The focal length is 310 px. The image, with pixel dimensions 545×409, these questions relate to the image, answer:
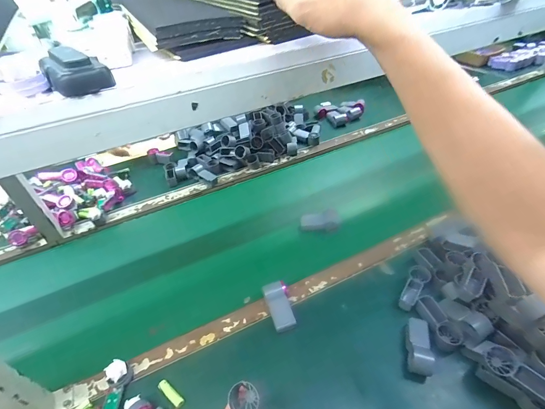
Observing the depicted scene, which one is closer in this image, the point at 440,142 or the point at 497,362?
the point at 440,142

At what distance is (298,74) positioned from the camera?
38.0 cm

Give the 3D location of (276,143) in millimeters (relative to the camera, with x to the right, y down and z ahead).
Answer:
(13, -202, 1031)

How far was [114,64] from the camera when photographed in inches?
13.79

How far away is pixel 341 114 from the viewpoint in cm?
121.3

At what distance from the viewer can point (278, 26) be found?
377 mm

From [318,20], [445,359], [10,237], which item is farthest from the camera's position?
[10,237]

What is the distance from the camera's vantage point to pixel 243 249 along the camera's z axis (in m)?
0.90

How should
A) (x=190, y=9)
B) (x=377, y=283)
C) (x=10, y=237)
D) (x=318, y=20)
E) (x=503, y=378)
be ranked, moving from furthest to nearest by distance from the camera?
(x=10, y=237)
(x=377, y=283)
(x=503, y=378)
(x=190, y=9)
(x=318, y=20)

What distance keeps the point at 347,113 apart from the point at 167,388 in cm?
106.3

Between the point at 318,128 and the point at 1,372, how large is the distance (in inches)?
39.75

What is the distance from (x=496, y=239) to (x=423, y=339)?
1.007 ft

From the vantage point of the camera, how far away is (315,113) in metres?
1.27

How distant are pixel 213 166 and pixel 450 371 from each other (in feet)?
2.57

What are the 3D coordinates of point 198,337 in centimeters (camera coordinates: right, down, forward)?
(-13.9, 24.8, 57.8)

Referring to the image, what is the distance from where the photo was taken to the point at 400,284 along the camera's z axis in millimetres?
625

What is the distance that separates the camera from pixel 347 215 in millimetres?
822

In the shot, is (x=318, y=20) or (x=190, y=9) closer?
(x=318, y=20)

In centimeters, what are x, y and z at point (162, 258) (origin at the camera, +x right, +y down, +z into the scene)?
(-29.7, 14.4, 83.4)

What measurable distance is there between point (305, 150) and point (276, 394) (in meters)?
0.75

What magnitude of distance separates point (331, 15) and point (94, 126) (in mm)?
256

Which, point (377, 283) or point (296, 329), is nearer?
point (296, 329)

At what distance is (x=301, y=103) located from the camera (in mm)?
1278
